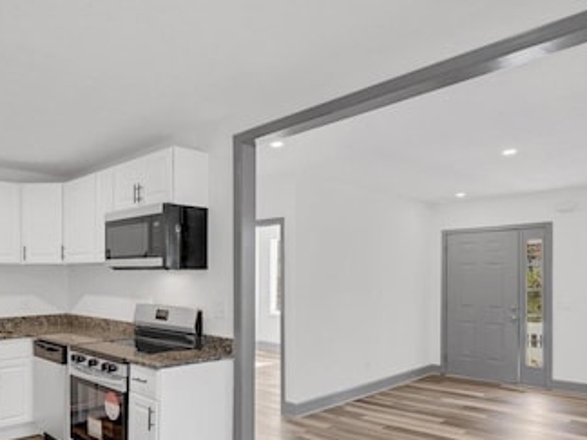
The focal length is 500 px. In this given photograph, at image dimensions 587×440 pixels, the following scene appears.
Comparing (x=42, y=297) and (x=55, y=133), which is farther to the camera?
(x=42, y=297)

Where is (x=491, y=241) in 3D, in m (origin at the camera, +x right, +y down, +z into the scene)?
(2.61, 0.35, 7.56)

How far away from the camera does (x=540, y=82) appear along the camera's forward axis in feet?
10.8

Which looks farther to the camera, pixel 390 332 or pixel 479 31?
pixel 390 332

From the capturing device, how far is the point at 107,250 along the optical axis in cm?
381

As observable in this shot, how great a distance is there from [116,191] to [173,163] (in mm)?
750

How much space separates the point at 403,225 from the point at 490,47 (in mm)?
5099

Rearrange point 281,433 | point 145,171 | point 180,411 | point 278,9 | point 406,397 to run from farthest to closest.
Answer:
point 406,397 → point 281,433 → point 145,171 → point 180,411 → point 278,9

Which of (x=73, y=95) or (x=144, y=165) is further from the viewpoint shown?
(x=144, y=165)

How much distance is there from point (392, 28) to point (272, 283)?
768cm

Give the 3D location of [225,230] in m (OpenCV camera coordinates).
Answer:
(-0.48, 0.08, 3.44)

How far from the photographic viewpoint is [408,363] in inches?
285

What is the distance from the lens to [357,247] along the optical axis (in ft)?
20.9

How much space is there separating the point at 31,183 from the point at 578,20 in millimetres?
4281

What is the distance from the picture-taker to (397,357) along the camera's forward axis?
275 inches

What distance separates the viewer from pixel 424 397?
6297mm

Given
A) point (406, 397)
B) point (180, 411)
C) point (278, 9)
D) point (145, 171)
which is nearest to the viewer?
point (278, 9)

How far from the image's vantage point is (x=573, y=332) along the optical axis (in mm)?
6908

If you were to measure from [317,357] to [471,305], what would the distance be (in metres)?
3.11

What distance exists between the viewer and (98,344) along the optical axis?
11.6ft

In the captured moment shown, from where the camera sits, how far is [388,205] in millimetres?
7068

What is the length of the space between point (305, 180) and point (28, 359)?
332cm

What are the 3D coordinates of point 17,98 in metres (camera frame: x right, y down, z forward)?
(-1.72, -0.76, 2.95)
